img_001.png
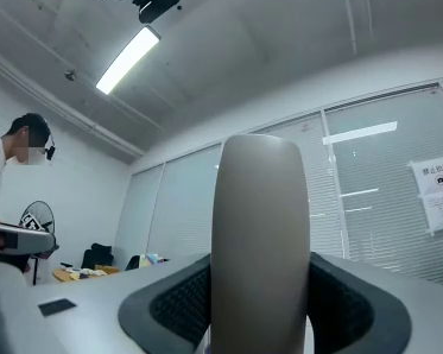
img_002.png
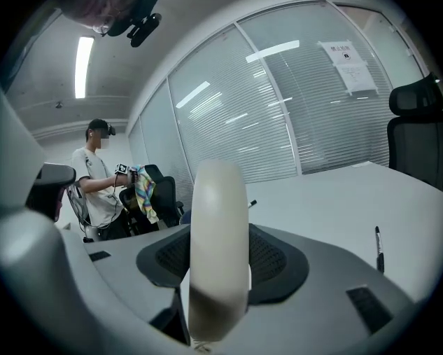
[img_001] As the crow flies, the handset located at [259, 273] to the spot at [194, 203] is 1.88 metres.
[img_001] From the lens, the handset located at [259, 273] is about 0.07 metres away.
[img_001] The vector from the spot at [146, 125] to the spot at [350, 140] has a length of 3.54 metres.
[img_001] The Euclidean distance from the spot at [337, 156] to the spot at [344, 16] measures 1.77 metres.
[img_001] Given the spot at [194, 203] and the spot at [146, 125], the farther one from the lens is the spot at [146, 125].
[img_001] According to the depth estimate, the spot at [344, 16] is 1.29 metres from the camera.
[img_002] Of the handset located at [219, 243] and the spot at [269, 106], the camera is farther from the spot at [269, 106].
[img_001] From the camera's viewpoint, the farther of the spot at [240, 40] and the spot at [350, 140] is the spot at [240, 40].
